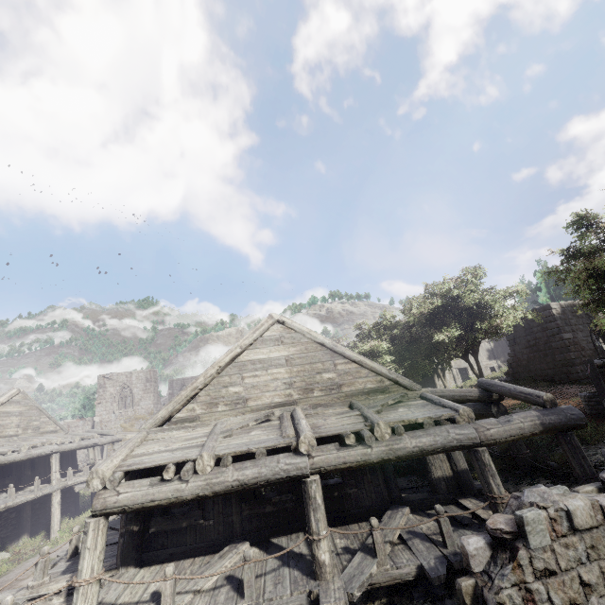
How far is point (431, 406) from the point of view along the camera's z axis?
848 centimetres

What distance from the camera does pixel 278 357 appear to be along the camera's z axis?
985cm

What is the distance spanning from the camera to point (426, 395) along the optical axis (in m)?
9.33

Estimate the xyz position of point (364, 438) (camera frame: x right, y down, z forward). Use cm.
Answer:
(144, 316, 705)

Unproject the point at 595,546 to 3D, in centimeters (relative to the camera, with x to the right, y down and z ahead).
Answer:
(461, 385, 476)

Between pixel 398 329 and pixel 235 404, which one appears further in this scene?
pixel 398 329

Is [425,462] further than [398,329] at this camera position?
No

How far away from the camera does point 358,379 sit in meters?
9.80

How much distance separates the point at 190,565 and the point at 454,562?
19.5 feet

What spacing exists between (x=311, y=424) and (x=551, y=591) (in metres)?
5.03

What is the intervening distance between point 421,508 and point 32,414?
24.9 meters

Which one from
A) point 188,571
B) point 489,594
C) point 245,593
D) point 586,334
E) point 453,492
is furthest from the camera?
point 586,334

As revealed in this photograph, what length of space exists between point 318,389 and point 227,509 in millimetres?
4054

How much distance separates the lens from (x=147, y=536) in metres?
7.86

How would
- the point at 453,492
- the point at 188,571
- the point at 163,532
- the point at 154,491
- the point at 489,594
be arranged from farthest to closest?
the point at 453,492, the point at 163,532, the point at 188,571, the point at 154,491, the point at 489,594

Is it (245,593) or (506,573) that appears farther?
(245,593)

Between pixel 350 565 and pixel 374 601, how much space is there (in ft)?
3.64

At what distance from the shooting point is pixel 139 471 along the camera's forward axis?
8148 mm

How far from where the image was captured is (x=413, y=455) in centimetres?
706

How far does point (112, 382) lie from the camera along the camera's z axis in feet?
115

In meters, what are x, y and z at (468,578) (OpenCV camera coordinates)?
(2.68, 4.44, 4.88)

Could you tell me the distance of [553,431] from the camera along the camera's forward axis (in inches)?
294

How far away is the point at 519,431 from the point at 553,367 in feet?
57.7
